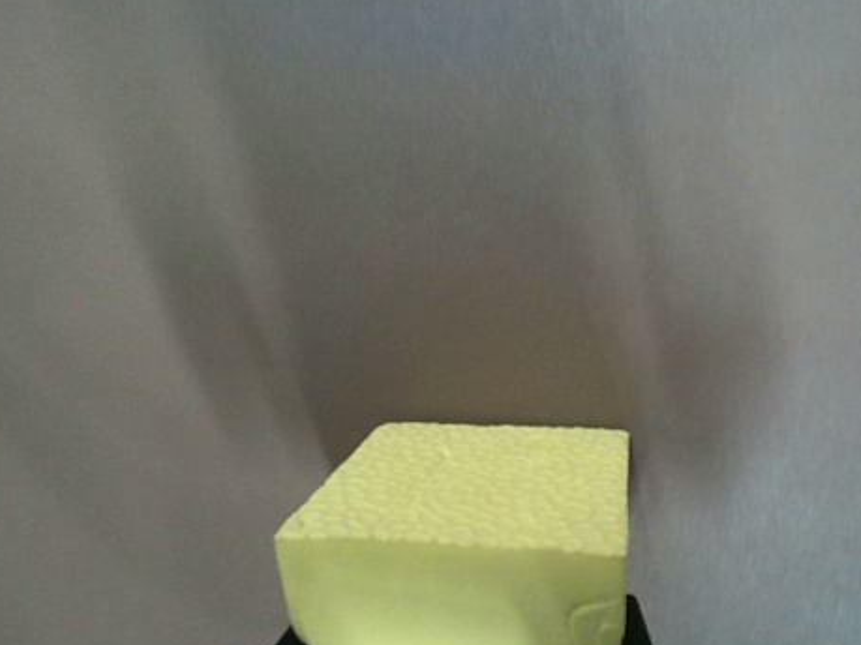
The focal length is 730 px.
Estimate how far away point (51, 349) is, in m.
0.193
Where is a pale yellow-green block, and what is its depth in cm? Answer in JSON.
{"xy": [453, 567], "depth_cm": 11.7}
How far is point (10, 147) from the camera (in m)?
0.180
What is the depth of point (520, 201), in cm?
16.2
